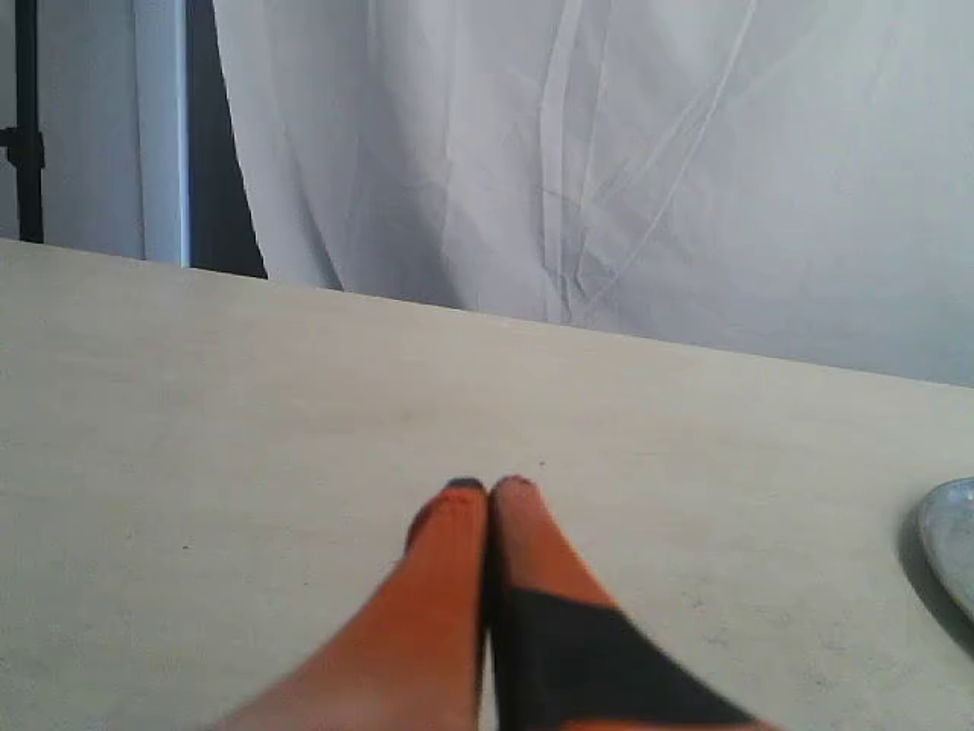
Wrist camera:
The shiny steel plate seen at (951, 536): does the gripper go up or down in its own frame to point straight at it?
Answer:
down
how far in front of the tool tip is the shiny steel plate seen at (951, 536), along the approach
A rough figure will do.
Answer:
0.27m
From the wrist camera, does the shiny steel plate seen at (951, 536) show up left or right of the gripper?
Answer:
right
